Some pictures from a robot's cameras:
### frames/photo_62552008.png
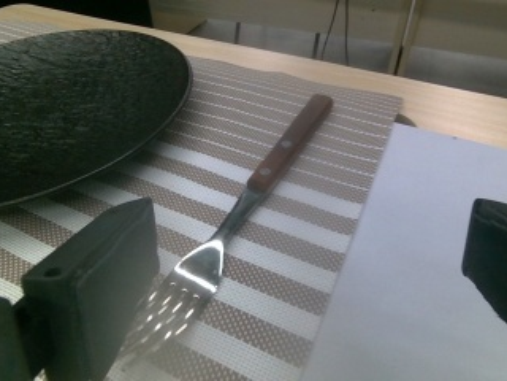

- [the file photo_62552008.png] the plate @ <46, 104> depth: 26.0 cm
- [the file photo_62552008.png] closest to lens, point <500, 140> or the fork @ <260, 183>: The fork @ <260, 183>
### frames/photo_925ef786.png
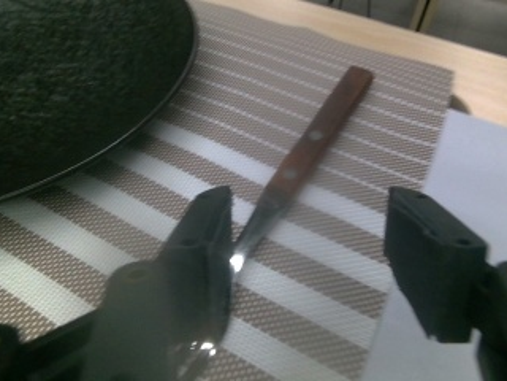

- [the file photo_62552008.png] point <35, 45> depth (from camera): 30.2 cm
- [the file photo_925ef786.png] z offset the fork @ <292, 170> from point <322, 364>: 3.8 cm
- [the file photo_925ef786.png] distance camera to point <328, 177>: 15.9 cm
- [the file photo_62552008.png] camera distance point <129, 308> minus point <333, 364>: -5.2 cm
